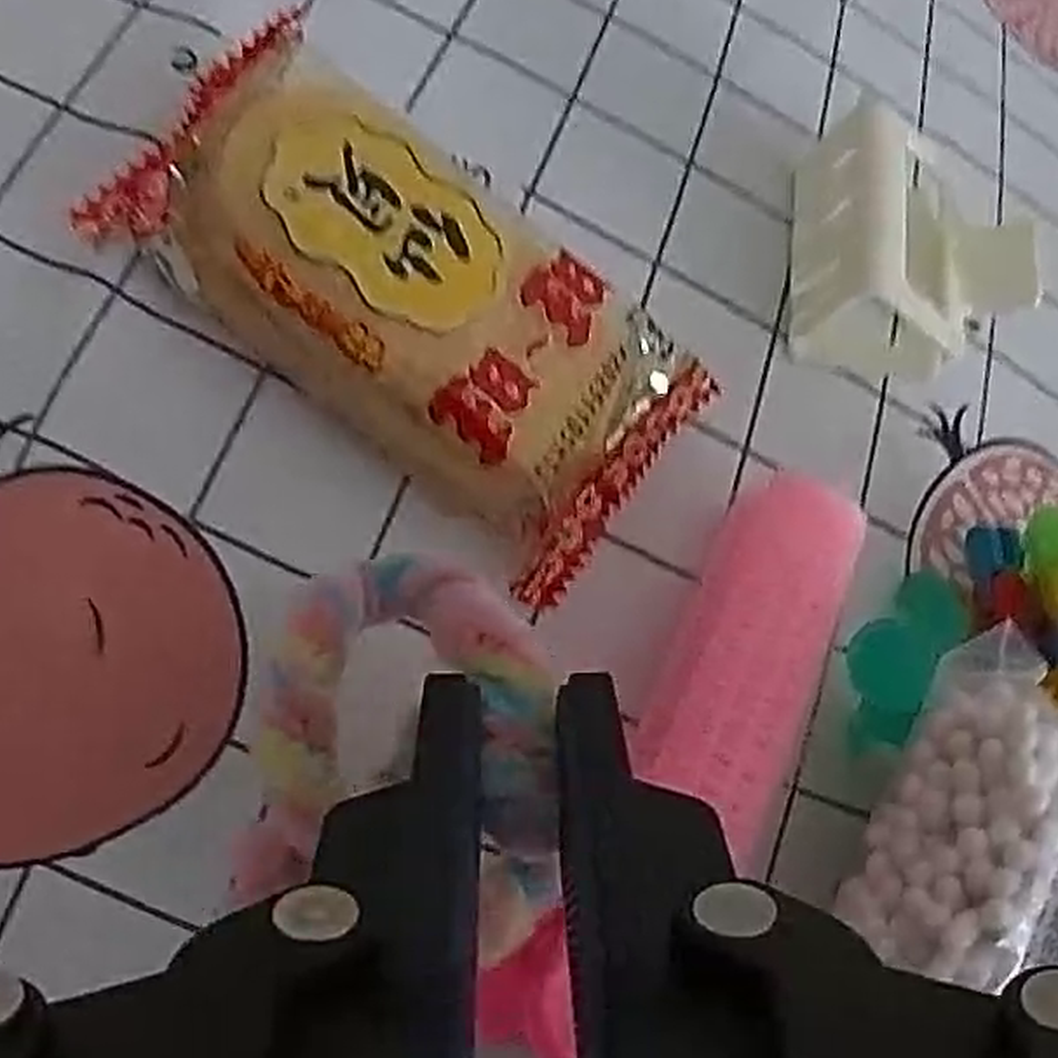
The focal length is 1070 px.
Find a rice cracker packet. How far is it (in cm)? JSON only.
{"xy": [366, 269], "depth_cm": 16.1}
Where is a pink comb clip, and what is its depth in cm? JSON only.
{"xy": [725, 725], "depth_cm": 15.8}
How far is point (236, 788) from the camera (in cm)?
15.3
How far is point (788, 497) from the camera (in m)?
0.179
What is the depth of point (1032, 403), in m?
0.241
